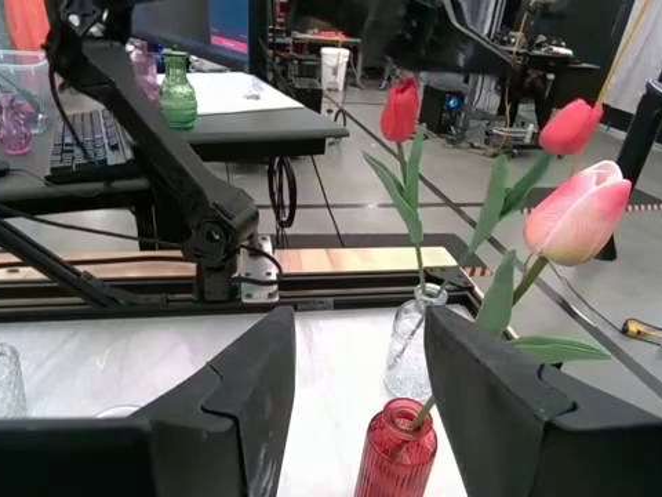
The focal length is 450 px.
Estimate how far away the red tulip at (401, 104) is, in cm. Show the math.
Real span ≈ 5.3 cm
Edges: (394, 141), (407, 78)
Apparent span = √((407 − 394)² + (141 − 78)²) = 64 px
Distance = focal length × real span / apparent span = 450 × 5.3 / 64 = 37.3 cm
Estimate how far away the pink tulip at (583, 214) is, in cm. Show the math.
Real span ≈ 4.4 cm
Edges: (538, 255), (624, 180)
Apparent span = √((624 − 538)² + (255 − 180)²) = 114 px
Distance = focal length × real span / apparent span = 450 × 4.4 / 114 = 17.4 cm
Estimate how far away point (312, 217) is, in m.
2.78
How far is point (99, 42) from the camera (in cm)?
51.5
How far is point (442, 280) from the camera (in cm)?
69.5
